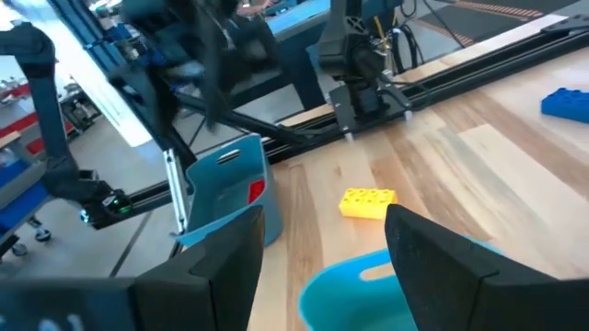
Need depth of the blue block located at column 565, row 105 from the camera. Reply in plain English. About 359 millimetres from the camera.
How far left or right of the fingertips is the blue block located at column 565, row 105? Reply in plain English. About 316 millimetres to the right.
